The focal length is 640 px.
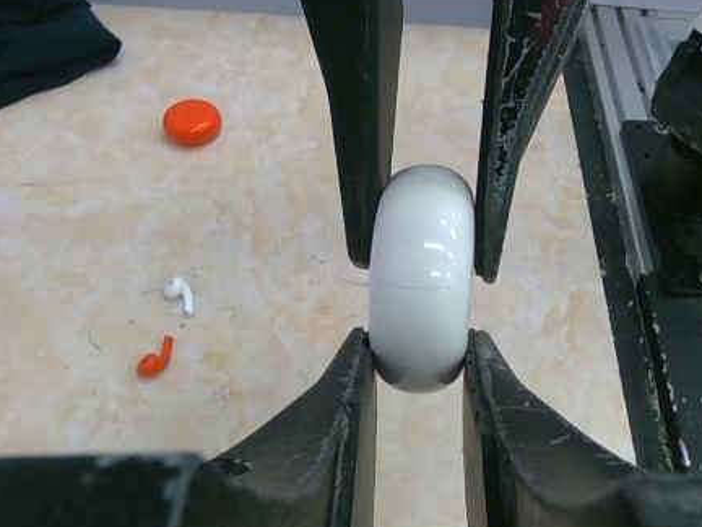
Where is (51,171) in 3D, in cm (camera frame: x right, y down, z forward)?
(-24.8, -7.6, 55.4)

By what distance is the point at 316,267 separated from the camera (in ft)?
1.591

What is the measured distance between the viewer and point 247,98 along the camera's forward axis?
2.012ft

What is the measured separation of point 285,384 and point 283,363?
0.016 meters

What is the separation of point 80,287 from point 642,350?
0.411 metres

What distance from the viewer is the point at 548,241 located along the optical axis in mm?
495

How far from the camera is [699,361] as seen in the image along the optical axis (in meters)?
0.420

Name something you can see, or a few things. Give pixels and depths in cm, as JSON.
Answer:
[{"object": "red earbud", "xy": [153, 357], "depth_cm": 43.0}, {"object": "white earbud", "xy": [177, 290], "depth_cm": 46.6}, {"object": "orange round case", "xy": [192, 122], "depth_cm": 56.3}, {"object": "white round charging case", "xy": [423, 278], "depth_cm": 12.2}]

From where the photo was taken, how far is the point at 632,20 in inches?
27.10

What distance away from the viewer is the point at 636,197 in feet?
1.704

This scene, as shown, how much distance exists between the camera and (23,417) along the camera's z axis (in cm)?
41.7

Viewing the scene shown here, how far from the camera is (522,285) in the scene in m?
0.469

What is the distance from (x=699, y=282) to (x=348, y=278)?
265mm

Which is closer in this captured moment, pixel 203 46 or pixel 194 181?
pixel 194 181

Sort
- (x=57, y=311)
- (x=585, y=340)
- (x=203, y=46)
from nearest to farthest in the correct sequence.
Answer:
1. (x=585, y=340)
2. (x=57, y=311)
3. (x=203, y=46)

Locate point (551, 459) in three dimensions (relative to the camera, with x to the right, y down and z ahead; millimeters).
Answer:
(26, 25, 79)

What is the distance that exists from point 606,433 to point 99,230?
0.401 meters

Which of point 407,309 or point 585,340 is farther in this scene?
point 585,340
